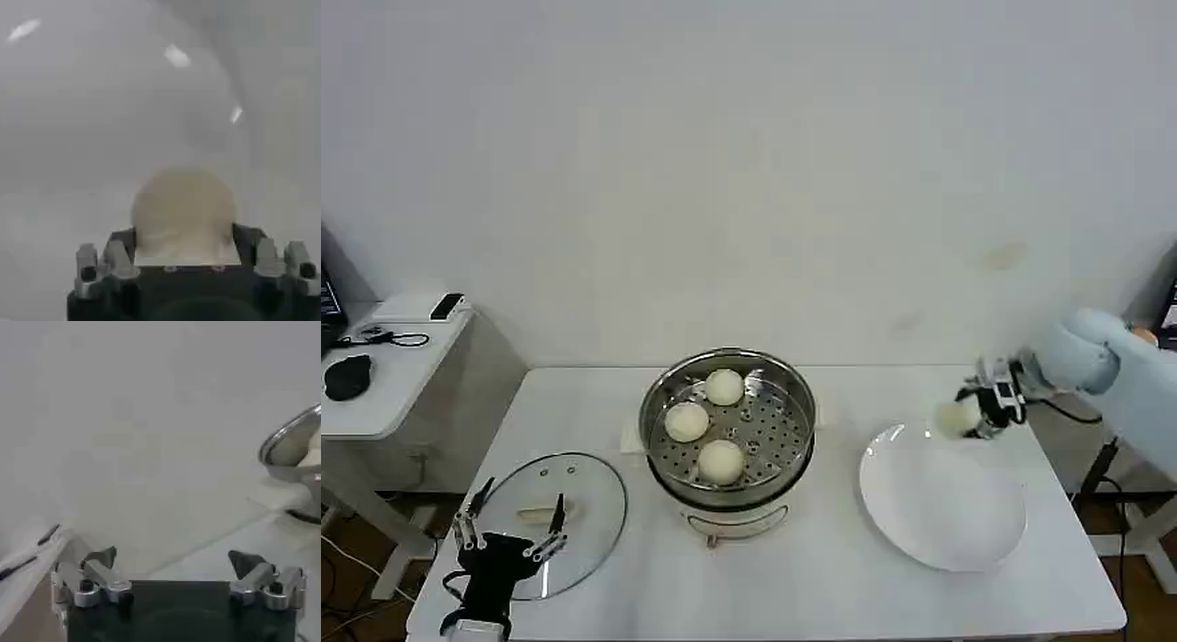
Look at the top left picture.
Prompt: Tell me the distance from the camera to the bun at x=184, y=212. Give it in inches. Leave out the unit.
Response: 7.7

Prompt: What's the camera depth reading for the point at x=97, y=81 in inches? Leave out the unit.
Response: 12.3

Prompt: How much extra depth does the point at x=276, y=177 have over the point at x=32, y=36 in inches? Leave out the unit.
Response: 3.2

